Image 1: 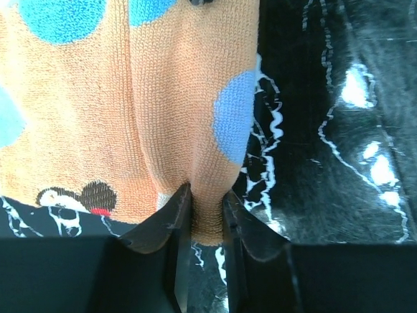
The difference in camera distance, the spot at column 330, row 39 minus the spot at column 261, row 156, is -2.5 cm.
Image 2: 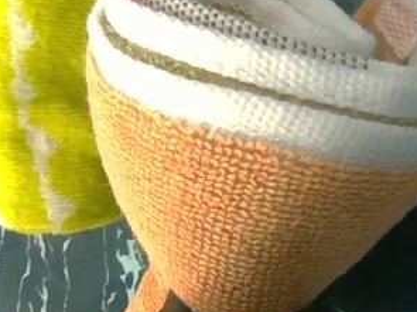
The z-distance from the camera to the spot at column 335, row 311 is 16.4 cm.
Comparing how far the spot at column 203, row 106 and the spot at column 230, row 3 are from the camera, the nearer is the spot at column 203, row 106.
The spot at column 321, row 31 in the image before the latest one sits 11.8 cm from the camera.
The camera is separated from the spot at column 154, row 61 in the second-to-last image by 12.1 cm.
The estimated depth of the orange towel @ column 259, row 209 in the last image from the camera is 8.7 cm.
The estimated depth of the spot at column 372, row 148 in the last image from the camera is 8.3 cm.
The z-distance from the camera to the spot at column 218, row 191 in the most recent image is 8.8 cm.
